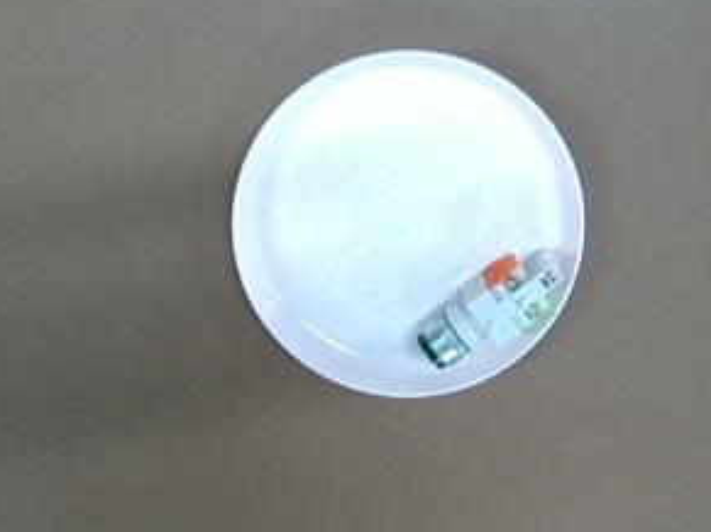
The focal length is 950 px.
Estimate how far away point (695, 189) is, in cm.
50.3
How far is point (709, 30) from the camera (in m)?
0.480
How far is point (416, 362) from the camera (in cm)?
52.9
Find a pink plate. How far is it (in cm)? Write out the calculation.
Pixel: (331, 220)
Endpoints: (233, 224), (585, 224)
Size in the image = 585 - 233 = 352 px
Real size ~ 18.6 cm
Distance = focal length * real size / size in the image = 950 * 18.6 / 352 = 50.2 cm
